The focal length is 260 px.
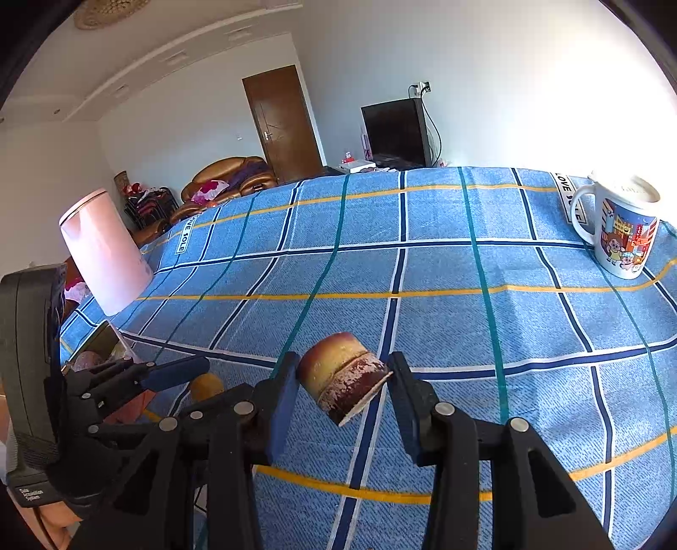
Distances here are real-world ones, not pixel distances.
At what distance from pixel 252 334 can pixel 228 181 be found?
3583 millimetres

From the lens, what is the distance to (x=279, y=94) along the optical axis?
3209 millimetres

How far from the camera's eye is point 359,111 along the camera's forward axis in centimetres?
210.0

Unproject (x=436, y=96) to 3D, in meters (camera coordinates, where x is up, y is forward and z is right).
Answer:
(1.127, 1.113, 0.545)

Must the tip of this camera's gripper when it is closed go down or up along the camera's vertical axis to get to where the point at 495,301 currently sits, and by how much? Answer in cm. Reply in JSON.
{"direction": "up", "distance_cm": 2.8}

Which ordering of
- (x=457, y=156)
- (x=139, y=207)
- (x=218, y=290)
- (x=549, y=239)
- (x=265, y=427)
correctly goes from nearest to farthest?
(x=265, y=427) → (x=549, y=239) → (x=218, y=290) → (x=457, y=156) → (x=139, y=207)

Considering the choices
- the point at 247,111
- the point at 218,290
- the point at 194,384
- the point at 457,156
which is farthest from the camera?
the point at 247,111

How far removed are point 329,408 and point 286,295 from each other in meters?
0.176

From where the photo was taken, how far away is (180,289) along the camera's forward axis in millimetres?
328

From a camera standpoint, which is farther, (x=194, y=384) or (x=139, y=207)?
(x=139, y=207)

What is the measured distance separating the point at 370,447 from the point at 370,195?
0.921ft

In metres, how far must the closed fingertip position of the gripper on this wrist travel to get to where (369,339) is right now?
0.063

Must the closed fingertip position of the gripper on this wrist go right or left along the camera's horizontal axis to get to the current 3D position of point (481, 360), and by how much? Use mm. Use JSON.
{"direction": "right", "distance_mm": 89}

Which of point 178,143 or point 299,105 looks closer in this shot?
point 178,143

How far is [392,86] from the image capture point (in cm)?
143.6

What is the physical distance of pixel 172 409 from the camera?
166 millimetres

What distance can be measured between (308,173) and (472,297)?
14.644 feet

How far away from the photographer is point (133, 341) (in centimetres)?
25.6

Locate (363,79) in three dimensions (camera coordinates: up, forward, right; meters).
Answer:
(1.859, 1.711, 0.190)

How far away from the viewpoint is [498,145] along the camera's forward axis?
91.9 centimetres

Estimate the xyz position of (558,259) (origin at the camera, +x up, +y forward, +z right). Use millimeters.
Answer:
(33, 197, 223)

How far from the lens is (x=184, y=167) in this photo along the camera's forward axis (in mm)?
3221

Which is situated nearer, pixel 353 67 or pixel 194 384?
pixel 194 384

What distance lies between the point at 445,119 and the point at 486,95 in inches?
14.73

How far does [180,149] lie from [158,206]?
981 millimetres

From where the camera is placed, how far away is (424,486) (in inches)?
3.86

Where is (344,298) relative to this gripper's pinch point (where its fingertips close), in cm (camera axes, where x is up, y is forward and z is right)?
(3.0, 10.2, 0.1)
